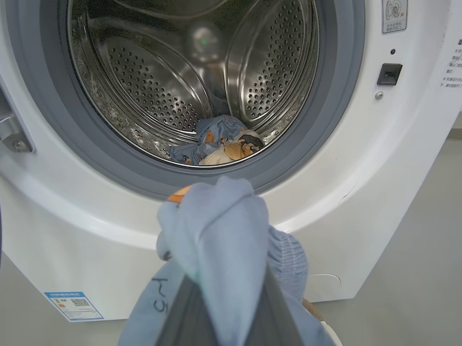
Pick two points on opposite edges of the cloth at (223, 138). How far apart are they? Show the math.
True span ≈ 20.9 cm
Edges: (168, 150), (255, 132)
Span in the image = √((255 - 168)² + (150 - 132)²) = 89 px
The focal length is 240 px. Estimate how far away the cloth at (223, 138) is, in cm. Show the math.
Distance from the camera = focal length × true span / span in the image = 240 × 20.9 / 89 = 56.4 cm
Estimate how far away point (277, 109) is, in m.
0.601
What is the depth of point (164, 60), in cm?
51.4
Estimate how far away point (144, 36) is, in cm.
48.1
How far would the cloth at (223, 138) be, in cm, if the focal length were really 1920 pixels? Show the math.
Distance from the camera = focal length × true span / span in the image = 1920 × 20.9 / 89 = 450.9 cm
